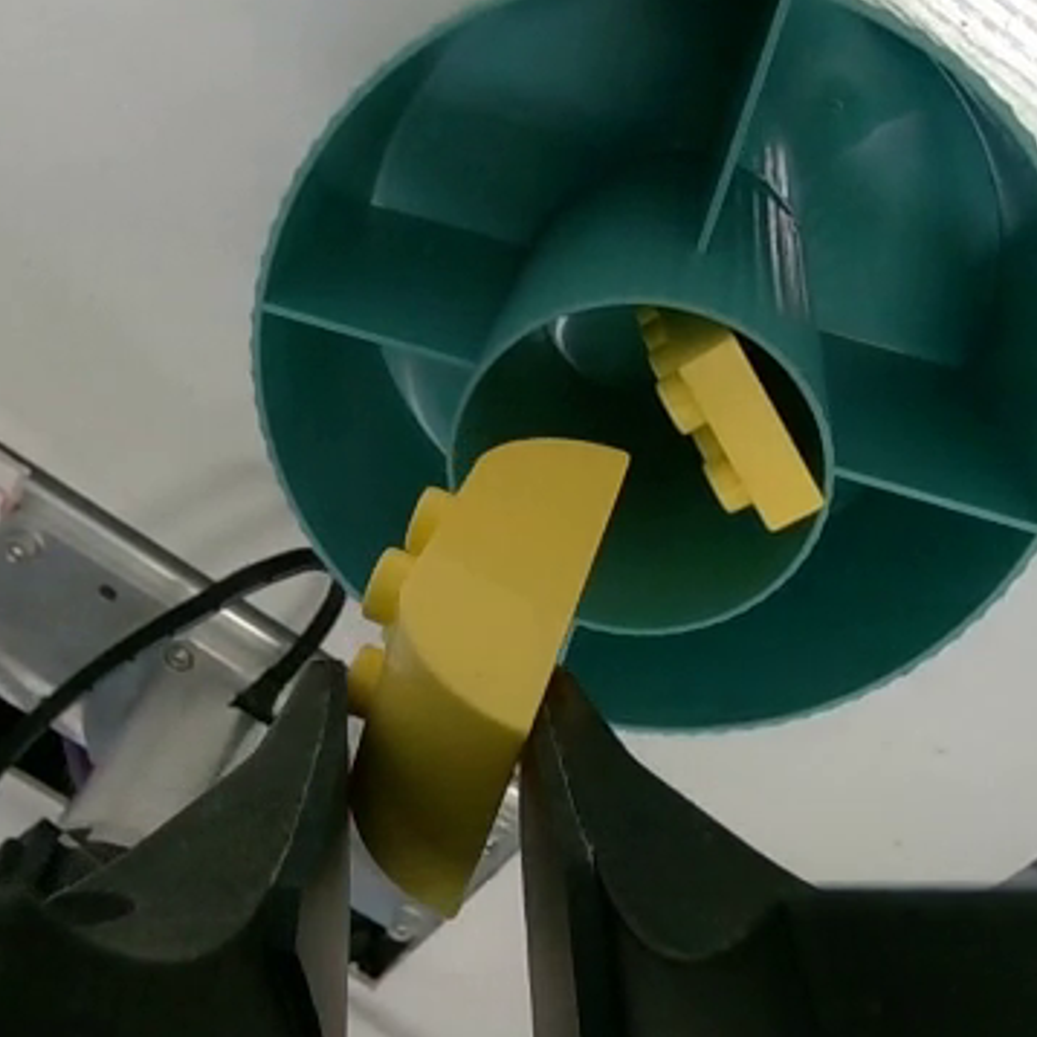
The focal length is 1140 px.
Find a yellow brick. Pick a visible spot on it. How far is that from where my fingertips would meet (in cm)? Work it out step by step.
Where the fingertips would meet: at (439, 690), depth ≈ 14.9 cm
Yellow brick: at (485, 601), depth ≈ 13.9 cm
Forward = object depth - fingertip depth = 13.9 - 14.9 = -1.0 cm
Right of the fingertips ≈ 0.6 cm
Down from the fingertips ≈ -1.2 cm
Distance = sqrt(forward^2 + right^2 + down^2) = sqrt((-1.0)^2 + 0.6^2 + (-1.2)^2) = 1.7 cm
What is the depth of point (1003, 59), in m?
0.245
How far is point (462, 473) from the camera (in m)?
0.193
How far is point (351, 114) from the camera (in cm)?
19.0
